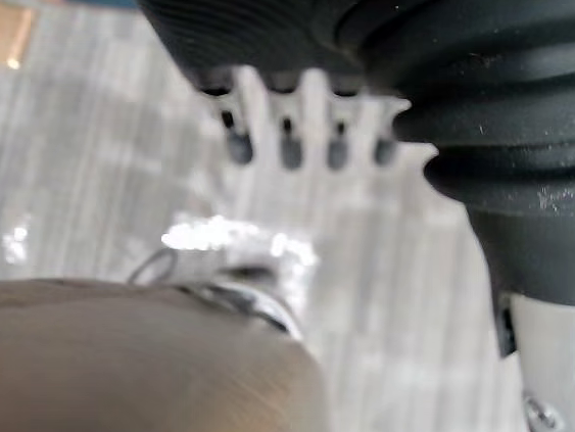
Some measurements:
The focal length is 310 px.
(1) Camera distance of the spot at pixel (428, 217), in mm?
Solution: approximately 587 millimeters
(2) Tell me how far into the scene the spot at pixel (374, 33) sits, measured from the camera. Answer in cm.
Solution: approximately 6.2 centimeters
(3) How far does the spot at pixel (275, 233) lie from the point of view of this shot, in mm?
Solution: approximately 560 millimeters
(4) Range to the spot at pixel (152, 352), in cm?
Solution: approximately 11.8 centimeters
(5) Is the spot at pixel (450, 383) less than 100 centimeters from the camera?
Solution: yes
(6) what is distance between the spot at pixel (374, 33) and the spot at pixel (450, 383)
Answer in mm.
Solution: approximately 690 millimeters
